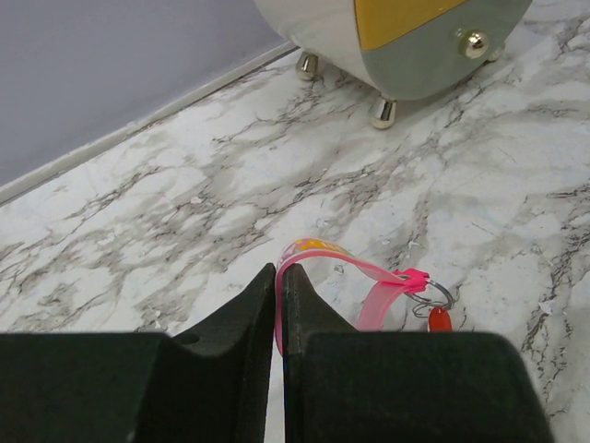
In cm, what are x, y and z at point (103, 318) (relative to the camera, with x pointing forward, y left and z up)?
(27.3, 14.8, -7.0)

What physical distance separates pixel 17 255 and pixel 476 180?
16.11 inches

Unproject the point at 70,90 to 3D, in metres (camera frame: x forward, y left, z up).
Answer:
(0.385, 0.246, 0.146)

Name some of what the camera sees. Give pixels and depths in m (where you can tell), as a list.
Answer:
- thin metal keyring [436, 295]
- red-headed key [441, 319]: 0.216 m
- pink strap [369, 270]

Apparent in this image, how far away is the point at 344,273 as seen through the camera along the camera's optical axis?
262mm

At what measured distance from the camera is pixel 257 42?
0.47 metres

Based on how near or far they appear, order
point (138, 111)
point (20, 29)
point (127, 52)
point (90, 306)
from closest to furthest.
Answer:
point (90, 306)
point (20, 29)
point (127, 52)
point (138, 111)

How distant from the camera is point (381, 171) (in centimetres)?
31.5

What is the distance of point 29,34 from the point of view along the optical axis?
13.36 inches

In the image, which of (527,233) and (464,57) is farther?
(464,57)

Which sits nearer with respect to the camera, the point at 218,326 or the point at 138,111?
the point at 218,326

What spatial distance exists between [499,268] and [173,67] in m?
0.41

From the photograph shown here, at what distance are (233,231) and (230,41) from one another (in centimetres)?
27.9

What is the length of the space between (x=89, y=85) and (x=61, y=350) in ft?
1.47

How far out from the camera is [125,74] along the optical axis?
0.41m

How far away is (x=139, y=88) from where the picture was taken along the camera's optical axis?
424mm

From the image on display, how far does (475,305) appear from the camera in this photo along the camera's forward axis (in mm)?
232

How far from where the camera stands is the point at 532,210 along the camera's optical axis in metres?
0.27
